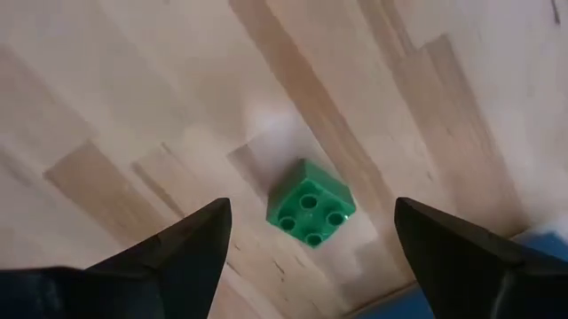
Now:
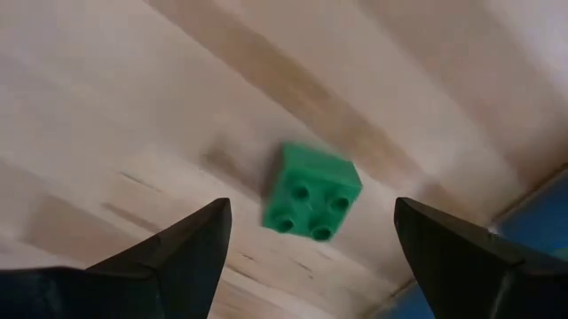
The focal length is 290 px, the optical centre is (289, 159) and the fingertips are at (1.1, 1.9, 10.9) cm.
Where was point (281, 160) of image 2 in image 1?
[301, 172]
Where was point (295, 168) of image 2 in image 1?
[309, 181]
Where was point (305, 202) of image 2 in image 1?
[309, 210]
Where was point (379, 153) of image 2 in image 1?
[371, 188]
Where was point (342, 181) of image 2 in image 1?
[341, 200]
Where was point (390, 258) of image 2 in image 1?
[355, 277]
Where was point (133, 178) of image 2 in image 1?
[168, 149]
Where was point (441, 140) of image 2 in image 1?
[420, 191]
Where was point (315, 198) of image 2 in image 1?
[317, 209]
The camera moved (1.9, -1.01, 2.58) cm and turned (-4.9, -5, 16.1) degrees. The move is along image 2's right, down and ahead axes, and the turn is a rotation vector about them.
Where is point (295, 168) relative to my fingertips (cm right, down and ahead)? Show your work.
Same point in image 1: (309, 181)
Lens distortion: small
Corrected for the turn = (309, 181) rotated by (4.9, 5, -16.1) degrees = (336, 147)
Parallax in x = 336 − 295 = 41 px
Pixels from centre = 336 − 289 = 47 px
Depth = (focal length × move right − pixels from centre × move ahead) / parallax = (290 × 1.9 − 47 × 2.58) / 41 = (551 − 121.26) / 41 = 429.74 / 41 = 10.5 cm
Right of the camera = (x − centre x) × depth / focal length = (295 − 289) × 10.5 / 290 = 0.2 cm
Down from the camera = (y − centre y) × depth / focal length = (168 − 159) × 10.5 / 290 = 0.3 cm
From the fingertips = (right, down, depth) − fingertips = (0.2, 0.3, 10.5) − (1.1, 1.9, 10.9) = (-0.9, -1.6, -0.4) cm
Would closing now pinch that exact spot? maybe
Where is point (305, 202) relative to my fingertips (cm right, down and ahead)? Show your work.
Same point in image 1: (309, 210)
Lens distortion: small
Corrected for the turn = (309, 210) rotated by (4.9, 5, -16.1) degrees = (344, 174)
Parallax in x = 344 − 305 = 39 px
Pixels from centre = 344 − 289 = 55 px
Depth = (focal length × move right − pixels from centre × move ahead) / parallax = (290 × 1.9 − 55 × 2.58) / 39 = (551 − 141.9) / 39 = 409.1 / 39 = 10.5 cm
Right of the camera = (x − centre x) × depth / focal length = (305 − 289) × 10.5 / 290 = 0.6 cm
Down from the camera = (y − centre y) × depth / focal length = (202 − 159) × 10.5 / 290 = 1.6 cm
From the fingertips = (right, down, depth) − fingertips = (0.6, 1.6, 10.5) − (1.1, 1.9, 10.9) = (-0.5, -0.3, -0.4) cm
Would closing now pinch that exact spot? yes
